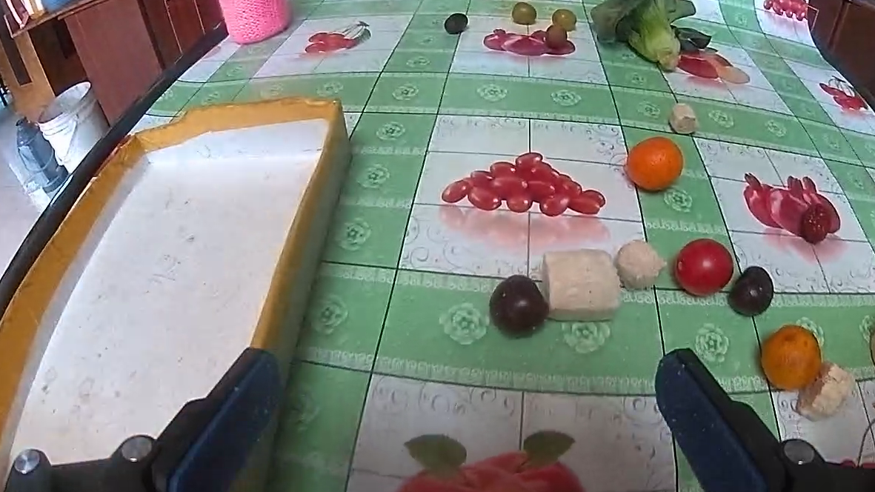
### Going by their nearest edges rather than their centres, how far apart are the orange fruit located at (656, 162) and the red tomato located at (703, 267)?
53 mm

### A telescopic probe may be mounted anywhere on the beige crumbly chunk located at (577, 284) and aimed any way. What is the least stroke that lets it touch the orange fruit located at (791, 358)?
78 mm

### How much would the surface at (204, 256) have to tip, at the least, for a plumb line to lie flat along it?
89°

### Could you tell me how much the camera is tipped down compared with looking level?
50°

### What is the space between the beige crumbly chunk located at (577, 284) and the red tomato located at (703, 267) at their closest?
41 mm

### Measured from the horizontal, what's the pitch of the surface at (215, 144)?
82°

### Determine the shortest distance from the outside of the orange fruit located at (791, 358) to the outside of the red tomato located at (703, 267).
39 mm

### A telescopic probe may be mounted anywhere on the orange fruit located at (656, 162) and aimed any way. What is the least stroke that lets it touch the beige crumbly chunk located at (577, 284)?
79 mm

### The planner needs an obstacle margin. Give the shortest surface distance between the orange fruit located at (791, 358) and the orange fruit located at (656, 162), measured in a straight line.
112 mm

